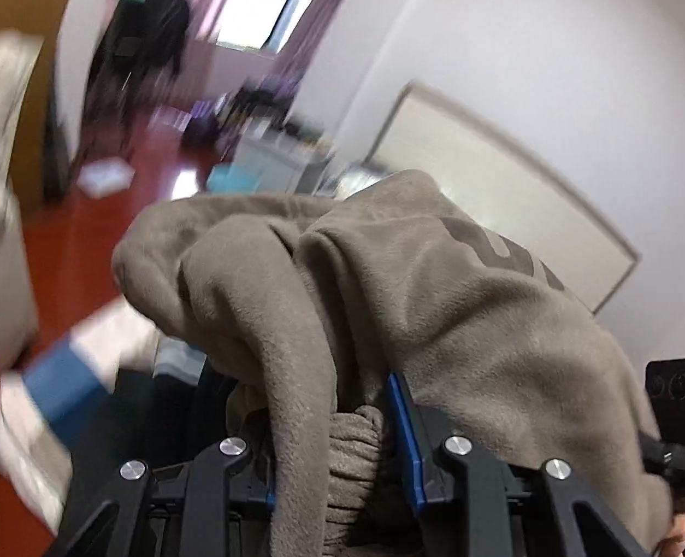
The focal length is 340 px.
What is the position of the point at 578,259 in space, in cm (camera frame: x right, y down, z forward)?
(141.2, -14.0, 164.9)

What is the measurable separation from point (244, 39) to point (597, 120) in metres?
3.51

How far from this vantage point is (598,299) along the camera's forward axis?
1670mm

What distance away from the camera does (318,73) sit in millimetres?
1800

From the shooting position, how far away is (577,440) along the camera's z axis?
0.08m

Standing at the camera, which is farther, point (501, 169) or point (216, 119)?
point (216, 119)

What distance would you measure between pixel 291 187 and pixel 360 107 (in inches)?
26.40

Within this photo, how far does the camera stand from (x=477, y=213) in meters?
1.79

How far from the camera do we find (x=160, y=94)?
9.424 feet

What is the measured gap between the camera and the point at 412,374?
0.10 m

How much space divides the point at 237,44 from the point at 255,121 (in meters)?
2.11

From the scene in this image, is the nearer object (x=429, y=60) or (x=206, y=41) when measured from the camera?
(x=429, y=60)

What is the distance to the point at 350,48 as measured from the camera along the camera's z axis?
1.68m

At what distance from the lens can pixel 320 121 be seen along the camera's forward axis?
6.331ft

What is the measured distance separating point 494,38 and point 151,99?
10.789ft

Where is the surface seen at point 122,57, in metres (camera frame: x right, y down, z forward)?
(-1.349, -1.406, 1.401)

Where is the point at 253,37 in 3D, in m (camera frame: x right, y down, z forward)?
(-0.993, -2.732, 2.963)

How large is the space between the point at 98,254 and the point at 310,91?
4.995ft

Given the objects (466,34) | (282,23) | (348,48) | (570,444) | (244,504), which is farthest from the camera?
(282,23)

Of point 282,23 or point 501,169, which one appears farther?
point 282,23

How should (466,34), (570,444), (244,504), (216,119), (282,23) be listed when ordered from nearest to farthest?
(244,504)
(570,444)
(466,34)
(216,119)
(282,23)

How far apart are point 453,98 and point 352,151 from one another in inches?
27.48

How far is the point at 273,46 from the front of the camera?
3009 mm
